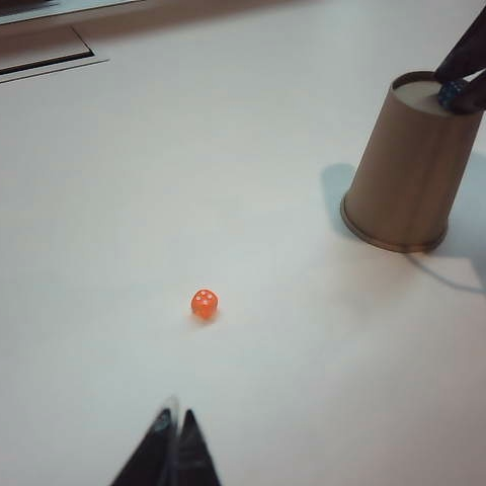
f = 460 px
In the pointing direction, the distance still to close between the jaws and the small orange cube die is 145 mm.
